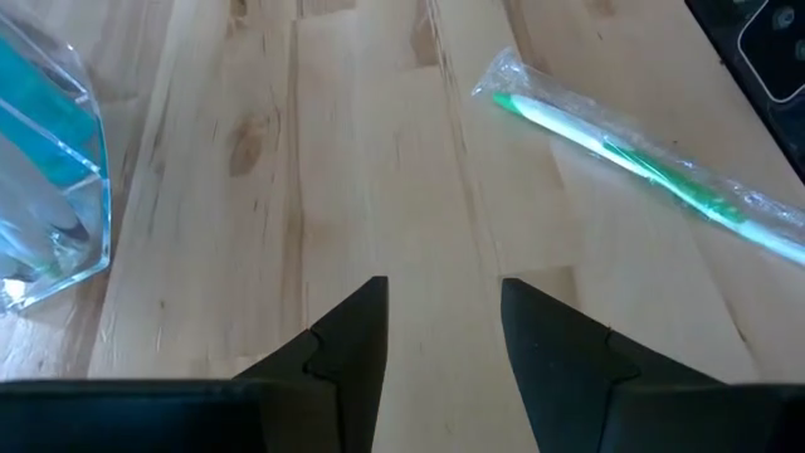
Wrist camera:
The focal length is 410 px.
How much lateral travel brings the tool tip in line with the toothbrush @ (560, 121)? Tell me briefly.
My estimate is 2.4 inches right.
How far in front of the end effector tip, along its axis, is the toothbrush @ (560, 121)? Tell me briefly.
About 3.9 inches.
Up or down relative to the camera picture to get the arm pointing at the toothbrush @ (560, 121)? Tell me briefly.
I'd say up.
